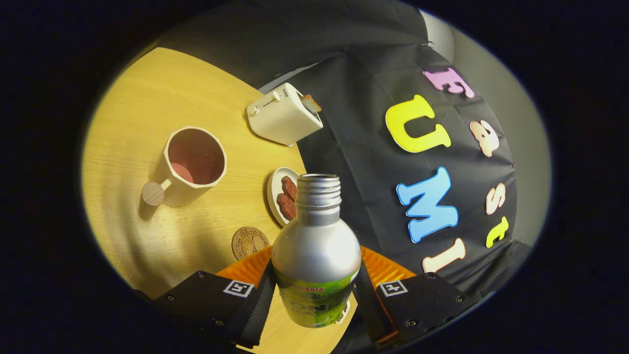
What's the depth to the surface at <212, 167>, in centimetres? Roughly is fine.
Somewhere near 18 centimetres.
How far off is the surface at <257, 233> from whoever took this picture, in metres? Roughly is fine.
Somewhere near 0.28 metres.
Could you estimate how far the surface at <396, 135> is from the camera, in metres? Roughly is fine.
The camera is 0.66 metres from the surface at <396, 135>.
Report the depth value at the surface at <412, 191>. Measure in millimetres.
Around 642 millimetres.
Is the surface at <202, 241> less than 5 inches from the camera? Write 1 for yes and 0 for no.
0
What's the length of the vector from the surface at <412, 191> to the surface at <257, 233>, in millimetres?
It comes to 653 millimetres.
